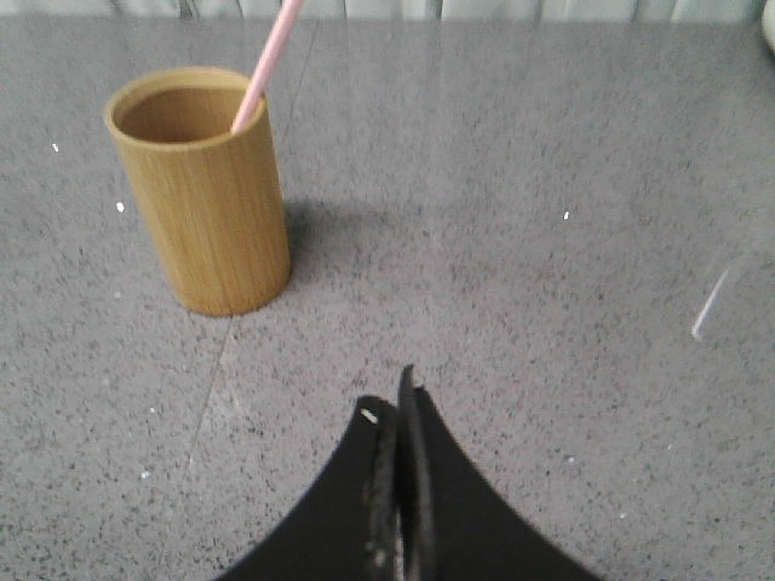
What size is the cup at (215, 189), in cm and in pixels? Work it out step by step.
Actual span ≈ 14.8 cm
Edge pixels: (169, 69), (260, 305)
Span in the image = √((260 − 169)² + (305 − 69)²) = 253 px
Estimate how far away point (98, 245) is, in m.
0.430
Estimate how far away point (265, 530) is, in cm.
29.2
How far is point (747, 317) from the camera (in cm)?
37.9
